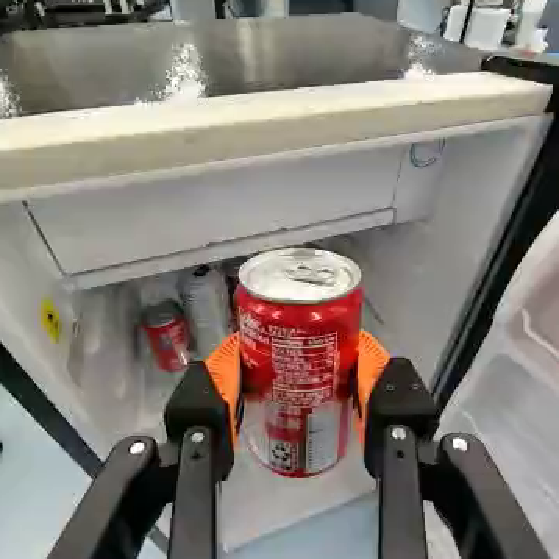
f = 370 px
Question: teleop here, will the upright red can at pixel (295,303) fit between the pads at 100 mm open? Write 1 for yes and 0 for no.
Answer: 1

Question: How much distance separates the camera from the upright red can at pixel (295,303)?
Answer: Approximately 144 mm.

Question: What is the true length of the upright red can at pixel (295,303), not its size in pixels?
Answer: Approximately 109 mm.

